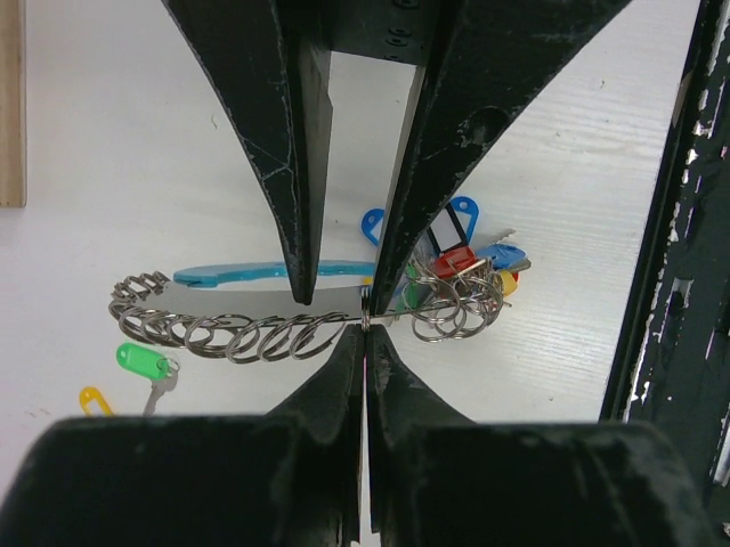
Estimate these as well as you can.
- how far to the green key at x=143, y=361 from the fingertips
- 28.2 cm
